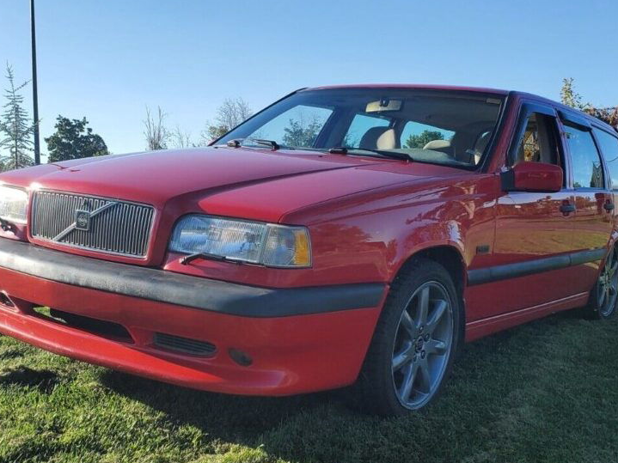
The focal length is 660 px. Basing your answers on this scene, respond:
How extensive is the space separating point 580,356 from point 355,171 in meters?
2.20

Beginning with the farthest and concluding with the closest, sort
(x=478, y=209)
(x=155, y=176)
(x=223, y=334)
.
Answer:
(x=478, y=209) → (x=155, y=176) → (x=223, y=334)

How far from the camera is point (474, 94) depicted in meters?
4.08

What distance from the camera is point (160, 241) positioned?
99.1 inches

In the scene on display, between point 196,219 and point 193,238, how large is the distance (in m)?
0.07

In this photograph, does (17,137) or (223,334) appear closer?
(223,334)

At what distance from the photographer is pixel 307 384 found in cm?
249

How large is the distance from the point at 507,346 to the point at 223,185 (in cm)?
258

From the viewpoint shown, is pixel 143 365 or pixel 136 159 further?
pixel 136 159

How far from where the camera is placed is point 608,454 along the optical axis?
8.78 ft

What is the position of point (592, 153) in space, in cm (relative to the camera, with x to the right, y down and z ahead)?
(226, -62, 533)

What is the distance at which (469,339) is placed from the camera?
356cm

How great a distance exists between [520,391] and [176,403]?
1.74 meters

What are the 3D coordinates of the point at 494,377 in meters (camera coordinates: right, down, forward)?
(1.01, 0.80, 3.62)

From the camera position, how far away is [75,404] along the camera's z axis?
2738mm

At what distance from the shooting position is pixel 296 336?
93.9 inches

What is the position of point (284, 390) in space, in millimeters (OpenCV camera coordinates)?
(-88, 581, 2411)

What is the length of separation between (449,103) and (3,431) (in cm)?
296

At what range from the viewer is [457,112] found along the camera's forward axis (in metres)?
3.96

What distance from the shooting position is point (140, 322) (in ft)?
7.98

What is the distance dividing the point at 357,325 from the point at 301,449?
52 cm

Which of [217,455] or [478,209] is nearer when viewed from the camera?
[217,455]

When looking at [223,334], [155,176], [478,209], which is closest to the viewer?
[223,334]
